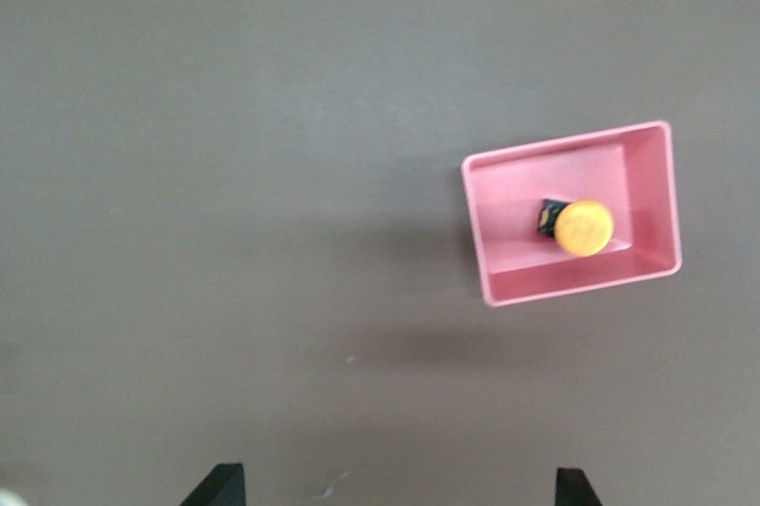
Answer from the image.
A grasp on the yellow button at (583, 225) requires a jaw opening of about 4.0 centimetres.
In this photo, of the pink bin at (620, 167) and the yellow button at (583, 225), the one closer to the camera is the yellow button.
